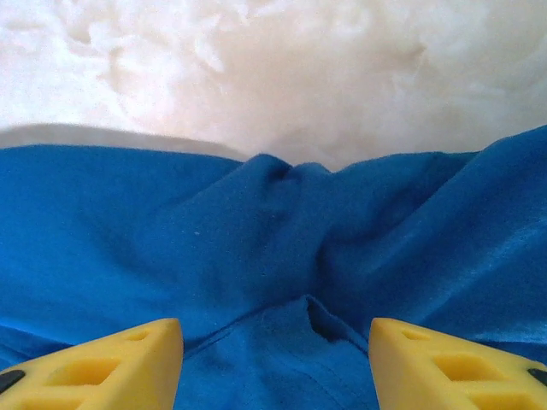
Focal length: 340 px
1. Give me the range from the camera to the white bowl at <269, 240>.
I don't see the white bowl anywhere in the frame.
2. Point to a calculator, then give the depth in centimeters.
I can't tell, because I don't see any calculator.
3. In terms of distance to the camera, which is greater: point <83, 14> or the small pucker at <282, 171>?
point <83, 14>
